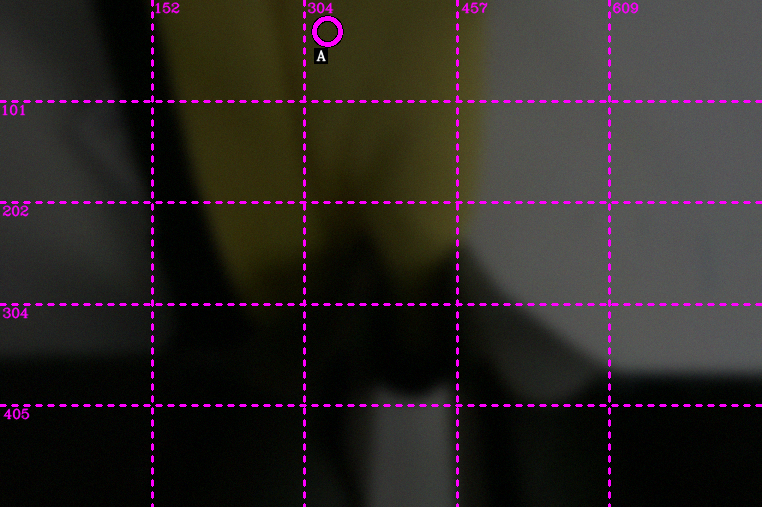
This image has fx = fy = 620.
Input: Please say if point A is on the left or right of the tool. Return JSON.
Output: {"result": "left"}
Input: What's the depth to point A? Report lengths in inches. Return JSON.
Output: {"result_in": 4.6}
